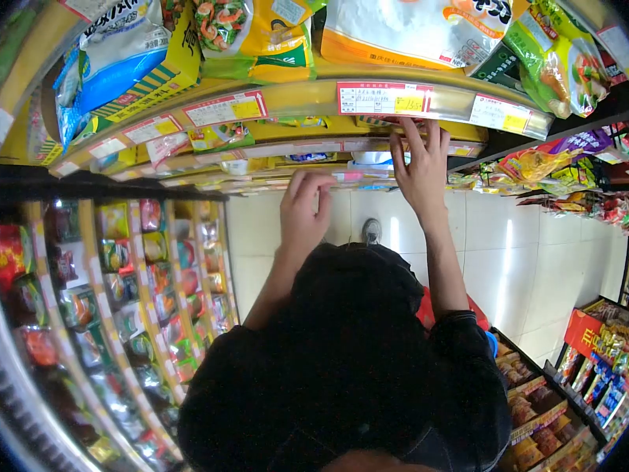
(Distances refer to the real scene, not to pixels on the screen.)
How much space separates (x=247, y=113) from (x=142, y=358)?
985mm

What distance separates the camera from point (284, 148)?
41.7cm

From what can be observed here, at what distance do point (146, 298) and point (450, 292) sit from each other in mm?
967

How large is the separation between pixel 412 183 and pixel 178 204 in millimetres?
1083

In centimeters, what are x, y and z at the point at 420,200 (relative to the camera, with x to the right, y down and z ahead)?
(15.9, -5.3, 33.5)

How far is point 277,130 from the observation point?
0.405m

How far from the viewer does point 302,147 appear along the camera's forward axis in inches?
16.33

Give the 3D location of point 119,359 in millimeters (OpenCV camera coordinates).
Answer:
(-632, 410, 514)

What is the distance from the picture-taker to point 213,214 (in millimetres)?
1376

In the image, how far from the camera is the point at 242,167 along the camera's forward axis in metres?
0.569

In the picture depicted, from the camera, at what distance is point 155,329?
757 mm

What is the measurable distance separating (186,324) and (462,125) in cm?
123.1

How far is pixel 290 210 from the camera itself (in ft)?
1.183

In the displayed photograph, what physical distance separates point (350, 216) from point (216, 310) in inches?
39.59

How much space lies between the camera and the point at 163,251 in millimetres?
904

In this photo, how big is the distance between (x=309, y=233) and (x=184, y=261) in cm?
92.4

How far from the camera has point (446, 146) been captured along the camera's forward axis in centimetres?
30.6

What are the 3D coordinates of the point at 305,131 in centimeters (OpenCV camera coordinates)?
(-1.6, -18.1, 39.1)
